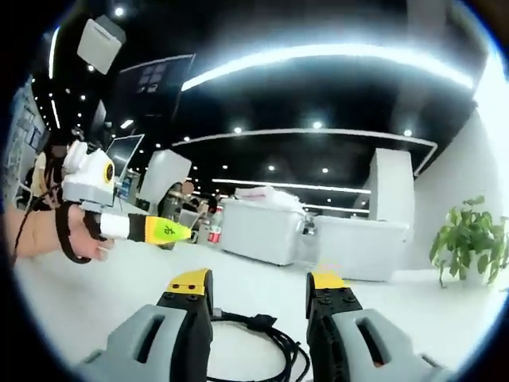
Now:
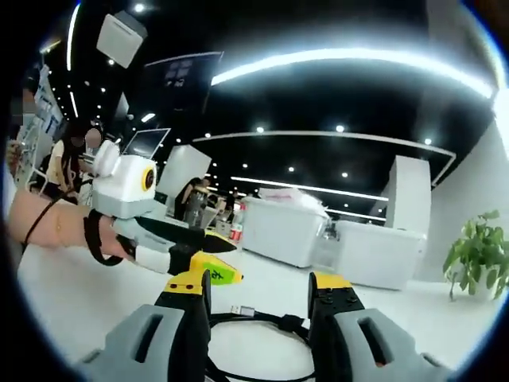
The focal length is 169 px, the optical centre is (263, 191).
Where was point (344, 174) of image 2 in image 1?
[325, 170]
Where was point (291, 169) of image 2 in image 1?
[271, 167]
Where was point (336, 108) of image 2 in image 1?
[313, 105]
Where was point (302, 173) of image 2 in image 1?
[283, 171]
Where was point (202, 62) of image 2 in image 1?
[174, 66]
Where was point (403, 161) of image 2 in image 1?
[384, 154]
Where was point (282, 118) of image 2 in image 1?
[260, 117]
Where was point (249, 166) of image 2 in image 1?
[229, 168]
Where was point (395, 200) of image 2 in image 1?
[377, 192]
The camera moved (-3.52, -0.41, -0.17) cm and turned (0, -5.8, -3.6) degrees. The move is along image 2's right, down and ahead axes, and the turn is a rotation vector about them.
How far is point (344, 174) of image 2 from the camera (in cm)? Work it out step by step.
In image 1: (325, 170)
Lens distortion: too large to triangulate
Depth by eye: about 420.1 cm
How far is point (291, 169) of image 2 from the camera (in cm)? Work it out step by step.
In image 1: (271, 167)
Lens distortion: small
Without the rotation = (271, 167) rotated by (0, 5.8, 3.6) degrees = (290, 168)
Parallax in x = 290 - 291 = -1 px, too small to triangulate
Depth by eye: about 499.8 cm
